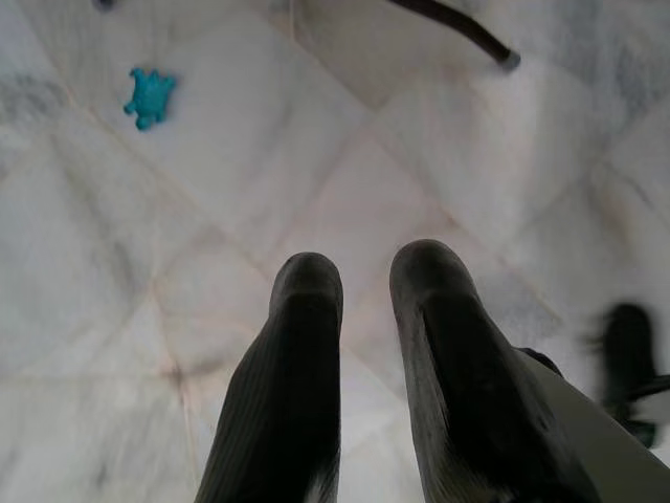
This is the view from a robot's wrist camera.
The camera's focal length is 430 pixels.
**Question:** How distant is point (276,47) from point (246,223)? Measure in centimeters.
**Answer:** About 26.4 centimeters, straight-line.

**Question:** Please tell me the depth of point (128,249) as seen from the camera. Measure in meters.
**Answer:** The depth is 0.669 meters.

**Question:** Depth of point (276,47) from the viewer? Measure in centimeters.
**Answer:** 63.2 centimeters.

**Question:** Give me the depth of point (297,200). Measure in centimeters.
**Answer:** Somewhere near 63.7 centimeters.

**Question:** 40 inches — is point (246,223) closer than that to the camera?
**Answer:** Yes

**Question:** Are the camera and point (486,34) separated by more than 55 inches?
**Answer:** No

